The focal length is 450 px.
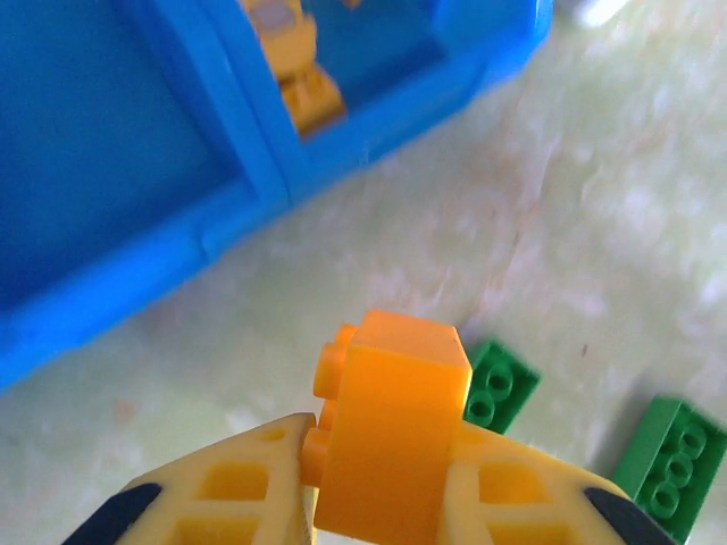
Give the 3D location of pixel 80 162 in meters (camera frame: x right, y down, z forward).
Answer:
(-0.149, -0.057, 0.232)

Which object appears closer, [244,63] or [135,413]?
[244,63]

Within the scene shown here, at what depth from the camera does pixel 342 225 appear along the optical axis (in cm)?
24.5

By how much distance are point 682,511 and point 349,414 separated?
22.8cm

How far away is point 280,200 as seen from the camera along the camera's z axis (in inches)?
7.63

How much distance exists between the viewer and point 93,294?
0.565 feet

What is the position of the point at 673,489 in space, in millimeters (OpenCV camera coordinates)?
(150, 105, 214)

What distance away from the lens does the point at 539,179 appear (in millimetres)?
265

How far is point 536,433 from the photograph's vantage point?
0.769 ft

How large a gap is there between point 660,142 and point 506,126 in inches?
4.04

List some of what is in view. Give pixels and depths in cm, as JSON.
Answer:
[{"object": "orange lego", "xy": [392, 437], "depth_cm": 7.3}]

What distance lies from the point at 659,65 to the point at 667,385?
0.21 meters

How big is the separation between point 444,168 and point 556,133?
7.7 centimetres

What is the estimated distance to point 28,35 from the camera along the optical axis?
0.795 feet

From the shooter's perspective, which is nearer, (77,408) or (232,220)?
(232,220)

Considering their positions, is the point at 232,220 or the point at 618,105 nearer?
the point at 232,220

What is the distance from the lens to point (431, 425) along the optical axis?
0.238 ft

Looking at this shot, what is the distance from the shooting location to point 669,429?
0.22 meters
